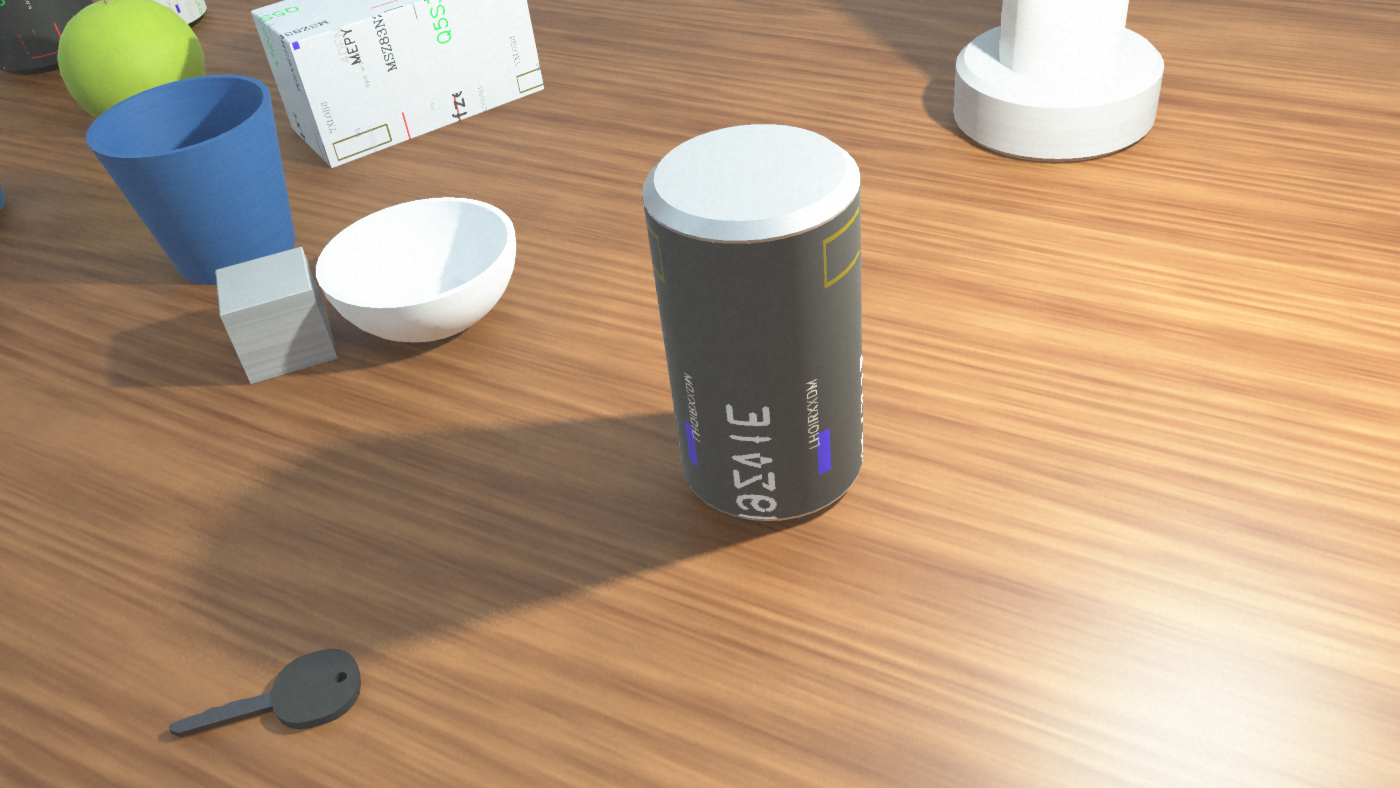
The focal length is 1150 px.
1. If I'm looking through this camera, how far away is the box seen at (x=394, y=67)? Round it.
63 centimetres
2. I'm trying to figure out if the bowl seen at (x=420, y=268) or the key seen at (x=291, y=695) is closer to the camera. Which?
the key
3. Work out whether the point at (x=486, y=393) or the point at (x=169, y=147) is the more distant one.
the point at (x=169, y=147)
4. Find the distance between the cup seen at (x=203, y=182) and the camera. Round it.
51 centimetres
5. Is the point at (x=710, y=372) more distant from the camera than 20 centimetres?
yep
